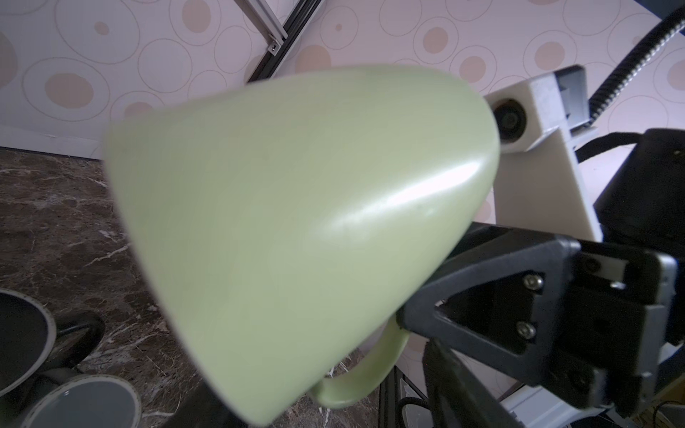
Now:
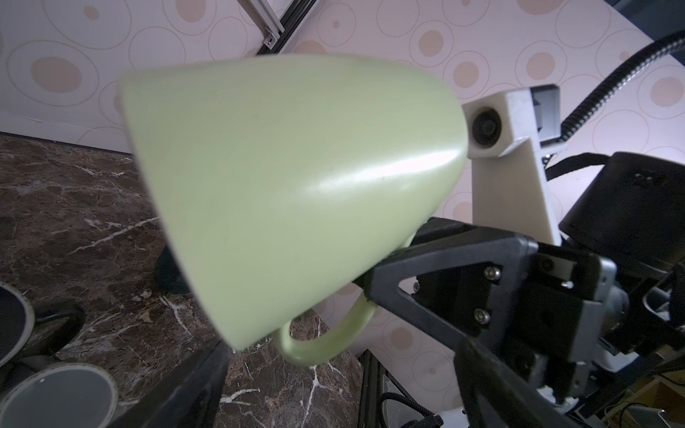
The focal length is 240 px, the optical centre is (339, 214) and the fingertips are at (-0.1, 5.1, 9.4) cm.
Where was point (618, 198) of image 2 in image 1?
[657, 179]
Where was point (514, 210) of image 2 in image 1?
[548, 207]
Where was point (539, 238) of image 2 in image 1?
[578, 235]
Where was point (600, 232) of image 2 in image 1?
[639, 218]
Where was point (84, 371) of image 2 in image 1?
[108, 383]
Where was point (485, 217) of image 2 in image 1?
[514, 217]
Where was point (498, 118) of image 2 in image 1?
[522, 110]
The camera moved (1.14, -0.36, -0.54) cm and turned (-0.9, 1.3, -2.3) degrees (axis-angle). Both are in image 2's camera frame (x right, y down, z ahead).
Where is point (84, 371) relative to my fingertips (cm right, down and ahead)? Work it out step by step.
Same point in image 1: (108, 383)
Lens distortion: small
Without the rotation = (108, 383) rotated by (0.9, -1.3, 2.3) degrees = (93, 372)
Parallax in x = 93 − 84 = 9 px, too small to triangulate
Depth by eye ≈ 16.2 cm
Right of the camera ≈ -17.3 cm
Down from the camera ≈ 10.0 cm
From the fingertips = (right, down, depth) − fingertips = (-17.3, 10.0, 16.2) − (-0.1, 5.1, 9.4) = (-17.2, 4.9, 6.8) cm
If I closed now, would that point be between the fingertips? no
